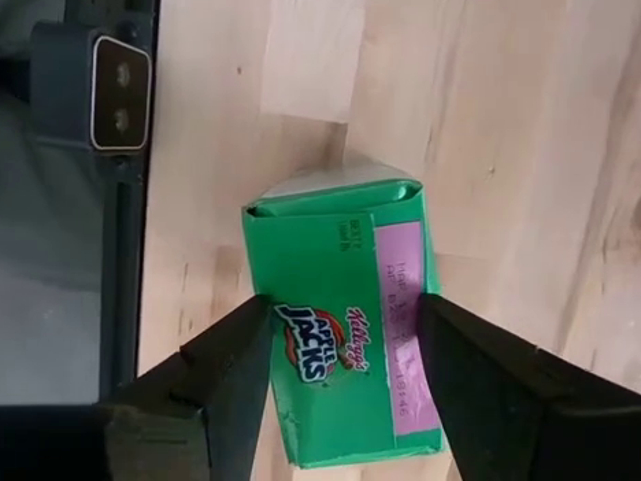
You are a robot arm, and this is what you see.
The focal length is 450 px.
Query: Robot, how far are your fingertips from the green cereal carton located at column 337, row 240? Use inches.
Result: 0.8 inches
